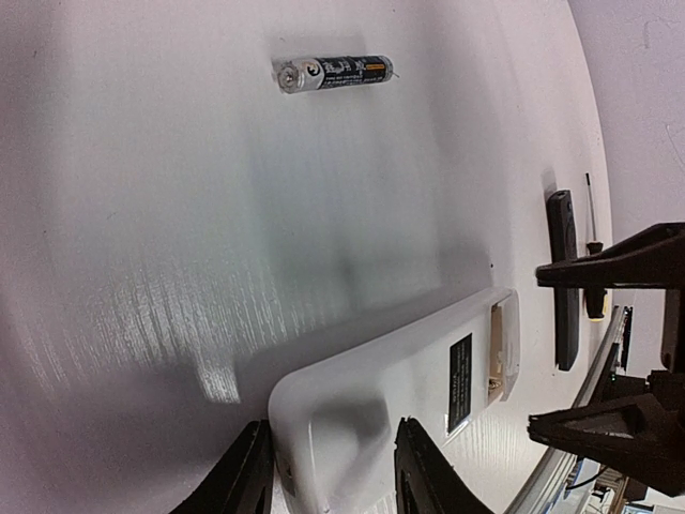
In this photo, the way the battery must go, left or right, to reach the black label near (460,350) is right.
The horizontal direction the battery must move in the image to reach the black remote is right.
The black label is the target; the vertical direction the battery needs to travel in the image is down.
Judged by distance to the camera, the black remote versus the battery is farther.
the black remote is the destination; in depth from the camera, the black label goes farther
The way the black remote must go, vertically in the frame, to land at the battery is up.
